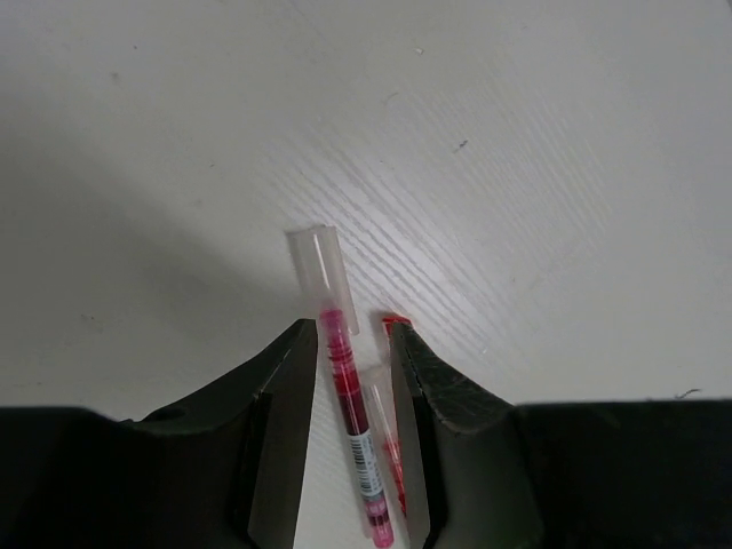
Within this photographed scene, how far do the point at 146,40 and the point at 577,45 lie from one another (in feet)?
0.562

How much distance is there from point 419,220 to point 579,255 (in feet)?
0.285

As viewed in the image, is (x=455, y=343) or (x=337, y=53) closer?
(x=337, y=53)

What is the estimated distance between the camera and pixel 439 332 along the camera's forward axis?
19.1cm

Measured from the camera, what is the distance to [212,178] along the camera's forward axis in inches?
5.94

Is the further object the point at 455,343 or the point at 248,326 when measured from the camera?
the point at 455,343

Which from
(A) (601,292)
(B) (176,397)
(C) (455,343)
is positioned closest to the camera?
(B) (176,397)

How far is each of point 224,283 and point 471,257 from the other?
101 mm

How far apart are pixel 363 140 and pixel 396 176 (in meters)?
0.019

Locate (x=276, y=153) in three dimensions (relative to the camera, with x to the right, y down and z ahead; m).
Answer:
(-0.033, -0.045, 0.157)

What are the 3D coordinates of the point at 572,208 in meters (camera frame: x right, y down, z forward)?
(0.094, -0.033, 0.206)

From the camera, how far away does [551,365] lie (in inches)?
8.53

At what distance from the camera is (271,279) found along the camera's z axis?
0.535ft

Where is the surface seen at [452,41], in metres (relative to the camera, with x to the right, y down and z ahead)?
(0.032, -0.093, 0.173)

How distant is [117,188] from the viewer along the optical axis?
142 mm

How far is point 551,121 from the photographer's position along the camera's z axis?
19.5 cm

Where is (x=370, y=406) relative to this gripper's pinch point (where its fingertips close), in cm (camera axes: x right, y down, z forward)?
(0.6, 3.6, 3.6)

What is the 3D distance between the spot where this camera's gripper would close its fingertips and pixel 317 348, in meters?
0.027

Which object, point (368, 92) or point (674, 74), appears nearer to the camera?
point (368, 92)

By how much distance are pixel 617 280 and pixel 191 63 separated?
21.0 cm

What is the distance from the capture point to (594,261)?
0.707 feet

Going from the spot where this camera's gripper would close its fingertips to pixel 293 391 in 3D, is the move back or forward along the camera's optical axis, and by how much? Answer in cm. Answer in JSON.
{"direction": "back", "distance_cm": 4.0}

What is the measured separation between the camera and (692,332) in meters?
0.249

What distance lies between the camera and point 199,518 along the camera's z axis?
0.194 ft

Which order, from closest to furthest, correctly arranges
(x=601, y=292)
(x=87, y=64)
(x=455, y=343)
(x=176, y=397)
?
(x=87, y=64) < (x=176, y=397) < (x=455, y=343) < (x=601, y=292)

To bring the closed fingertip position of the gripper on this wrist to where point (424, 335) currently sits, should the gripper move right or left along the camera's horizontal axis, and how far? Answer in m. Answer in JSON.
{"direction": "right", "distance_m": 0.029}
